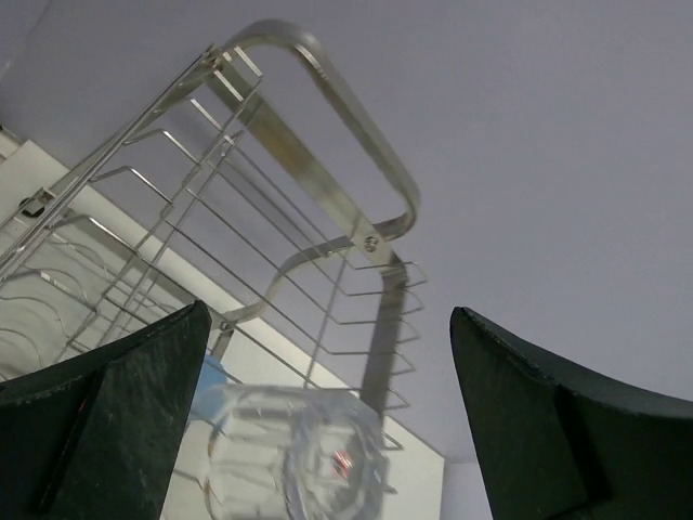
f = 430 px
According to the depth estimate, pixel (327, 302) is 25.3 in from the camera.
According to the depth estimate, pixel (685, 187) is 14.5 in from the camera.
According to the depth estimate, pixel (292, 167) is 13.2 in from the camera.
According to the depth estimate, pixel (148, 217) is 22.8 in from the camera.
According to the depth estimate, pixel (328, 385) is 32.4 in from the camera.
